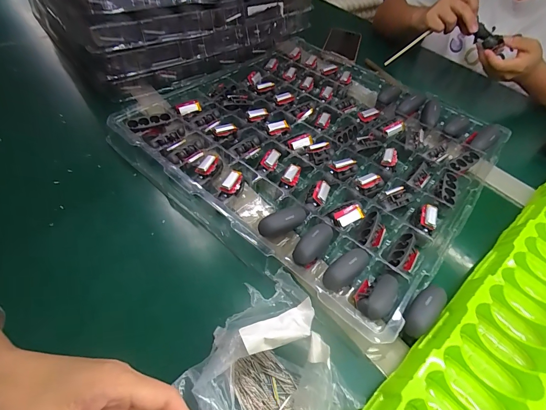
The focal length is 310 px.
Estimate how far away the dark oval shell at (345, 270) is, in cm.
32.3
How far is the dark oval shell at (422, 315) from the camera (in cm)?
30.6
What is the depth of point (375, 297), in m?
0.30
